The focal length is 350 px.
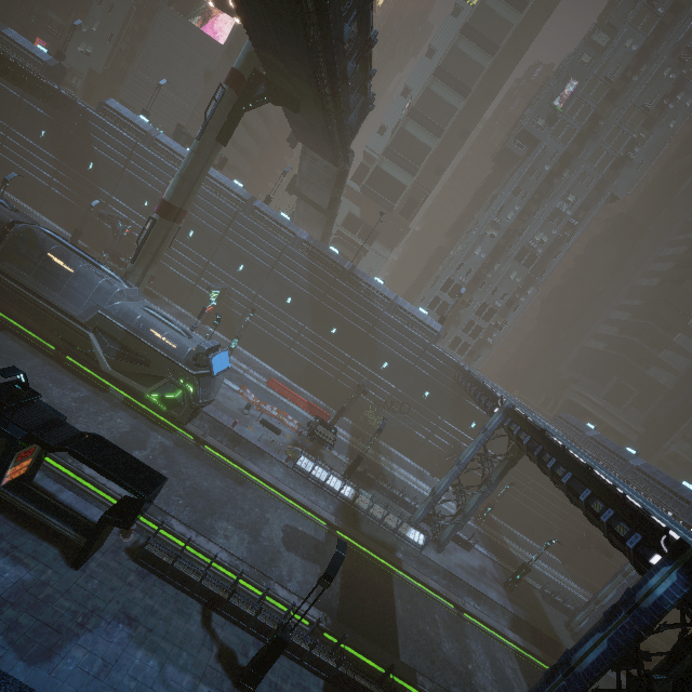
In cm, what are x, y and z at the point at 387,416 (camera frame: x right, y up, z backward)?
(455, -774, -3781)

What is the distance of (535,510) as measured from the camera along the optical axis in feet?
127

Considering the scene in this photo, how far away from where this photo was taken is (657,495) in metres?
26.2

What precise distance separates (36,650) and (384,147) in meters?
55.2

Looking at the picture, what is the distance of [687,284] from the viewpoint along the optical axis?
48.5 metres

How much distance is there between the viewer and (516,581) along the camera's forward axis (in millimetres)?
26453

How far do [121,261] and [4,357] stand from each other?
1836 centimetres

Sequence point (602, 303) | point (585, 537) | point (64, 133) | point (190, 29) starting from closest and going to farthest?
1. point (64, 133)
2. point (585, 537)
3. point (190, 29)
4. point (602, 303)

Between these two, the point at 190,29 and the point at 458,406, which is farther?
the point at 190,29

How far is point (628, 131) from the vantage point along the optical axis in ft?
146

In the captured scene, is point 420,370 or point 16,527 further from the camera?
point 420,370

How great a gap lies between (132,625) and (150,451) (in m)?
9.51

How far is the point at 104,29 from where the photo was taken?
44750mm

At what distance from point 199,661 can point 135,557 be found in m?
4.08

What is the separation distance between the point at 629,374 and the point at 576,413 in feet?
29.8

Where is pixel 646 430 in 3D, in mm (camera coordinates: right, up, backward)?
(43278, -12243, -49906)

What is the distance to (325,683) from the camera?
42.3ft

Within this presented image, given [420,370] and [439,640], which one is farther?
[420,370]

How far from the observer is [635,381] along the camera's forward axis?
5050cm

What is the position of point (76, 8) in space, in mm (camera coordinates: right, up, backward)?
(-35793, 44830, -45906)

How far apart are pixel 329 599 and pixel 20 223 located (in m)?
27.0

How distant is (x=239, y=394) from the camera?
92.9ft

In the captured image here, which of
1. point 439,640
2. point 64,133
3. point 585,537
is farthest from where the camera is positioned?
point 585,537
